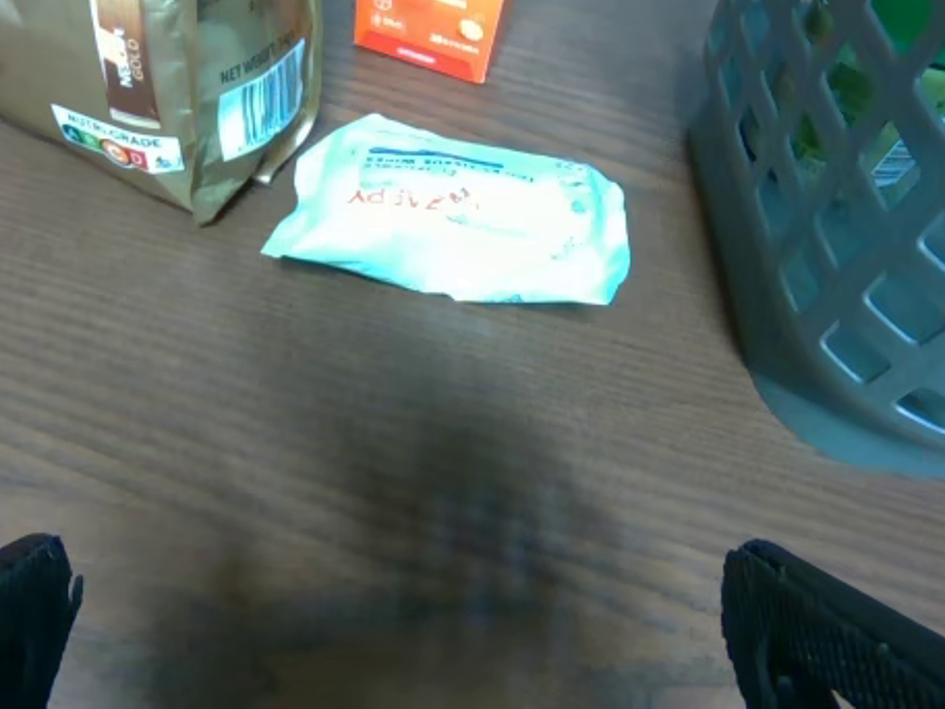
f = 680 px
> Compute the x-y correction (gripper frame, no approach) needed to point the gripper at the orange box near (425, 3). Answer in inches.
Move the gripper 0.5 in to the right and 2.9 in up.
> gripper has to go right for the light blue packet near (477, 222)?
yep
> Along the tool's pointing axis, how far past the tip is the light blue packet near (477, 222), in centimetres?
Close to 15.8 cm.
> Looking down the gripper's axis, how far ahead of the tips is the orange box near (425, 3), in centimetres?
Still 26.7 cm.
